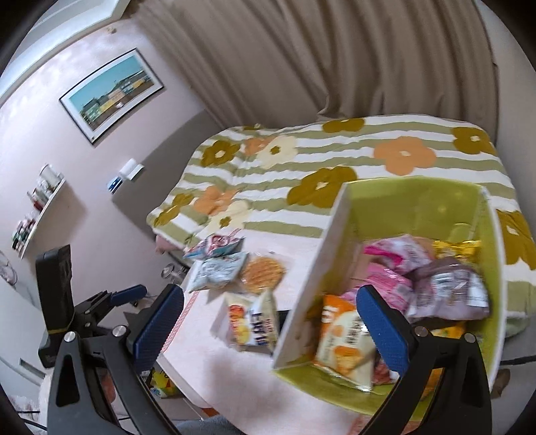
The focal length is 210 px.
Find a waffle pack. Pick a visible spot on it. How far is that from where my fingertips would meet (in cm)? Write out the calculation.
Where the fingertips would meet: at (269, 285), depth ≈ 12.9 cm
Waffle pack: at (263, 275), depth ≈ 40.5 cm
Forward = object depth - fingertip depth = 40.5 - 12.9 = 27.6 cm
Right of the fingertips ≈ -1.0 cm
Down from the fingertips ≈ 5.7 cm
Straight-line distance = sqrt(forward^2 + right^2 + down^2) = sqrt(27.6^2 + (-1.0)^2 + 5.7^2) = 28.2 cm
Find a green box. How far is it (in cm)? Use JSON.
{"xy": [416, 204], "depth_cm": 28.0}
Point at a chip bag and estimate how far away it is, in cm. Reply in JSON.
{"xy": [252, 322], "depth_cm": 28.0}
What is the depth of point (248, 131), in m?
1.491
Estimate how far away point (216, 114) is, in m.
1.583
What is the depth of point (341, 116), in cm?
115.2
